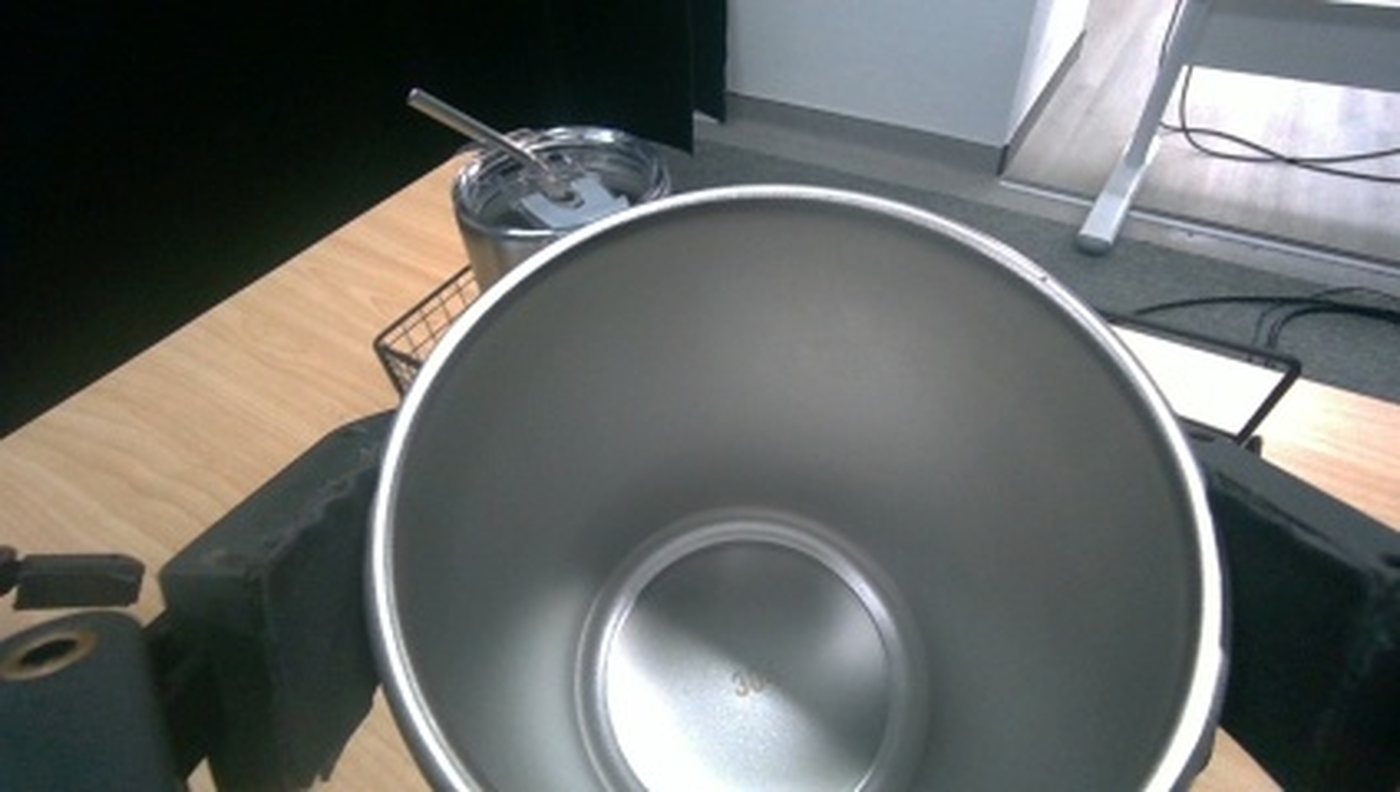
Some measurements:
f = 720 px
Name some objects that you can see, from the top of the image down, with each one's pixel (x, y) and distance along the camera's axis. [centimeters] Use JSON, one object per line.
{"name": "black cable", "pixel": [1315, 163], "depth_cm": 165.7}
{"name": "metal straw", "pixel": [556, 186], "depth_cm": 28.5}
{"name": "white desk leg", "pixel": [1104, 219], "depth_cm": 150.8}
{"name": "black cable", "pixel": [1266, 334], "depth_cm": 130.8}
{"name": "black wire basket", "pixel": [407, 344], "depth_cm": 48.3}

